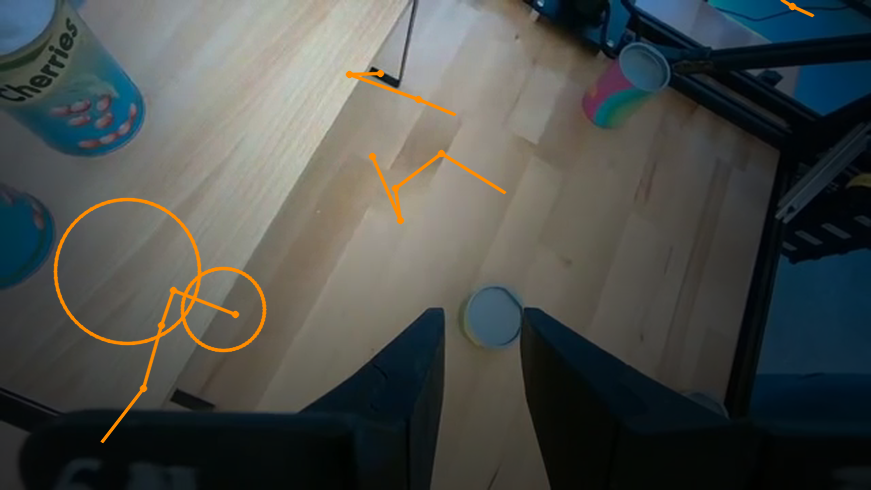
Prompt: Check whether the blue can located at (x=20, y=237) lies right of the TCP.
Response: No.

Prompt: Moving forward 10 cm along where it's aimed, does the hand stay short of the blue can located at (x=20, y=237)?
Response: Yes.

